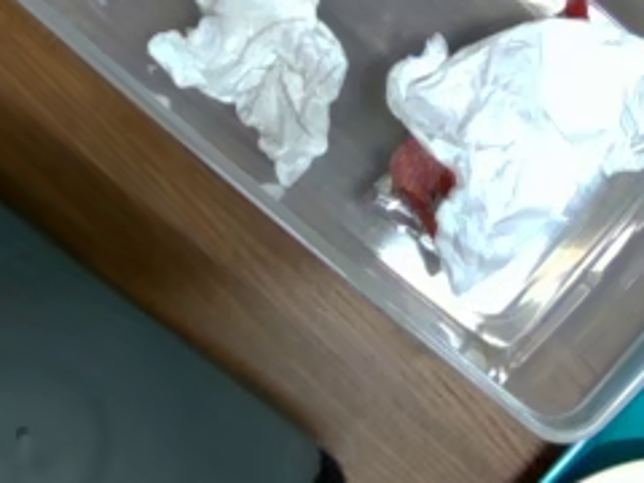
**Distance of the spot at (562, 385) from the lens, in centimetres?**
43.0 centimetres.

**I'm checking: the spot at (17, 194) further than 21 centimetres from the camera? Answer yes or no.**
Yes.

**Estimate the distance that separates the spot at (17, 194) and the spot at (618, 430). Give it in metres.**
0.311 metres.

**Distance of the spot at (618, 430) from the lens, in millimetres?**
430 millimetres.

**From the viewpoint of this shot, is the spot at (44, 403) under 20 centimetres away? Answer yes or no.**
No.

